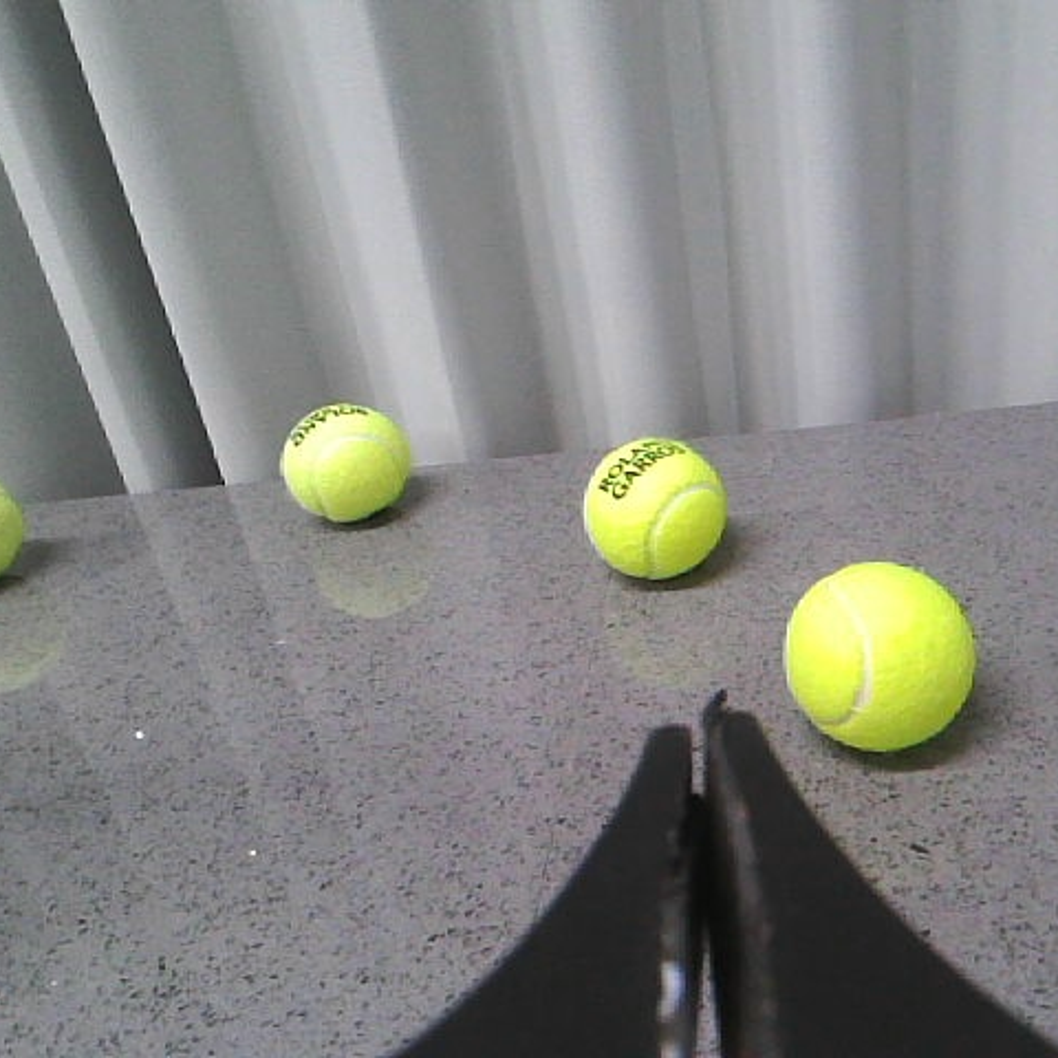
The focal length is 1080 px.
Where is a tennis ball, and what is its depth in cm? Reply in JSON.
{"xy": [880, 649], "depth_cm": 36.2}
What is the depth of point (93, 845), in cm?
40.1
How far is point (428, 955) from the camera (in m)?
0.334
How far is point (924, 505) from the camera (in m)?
0.564
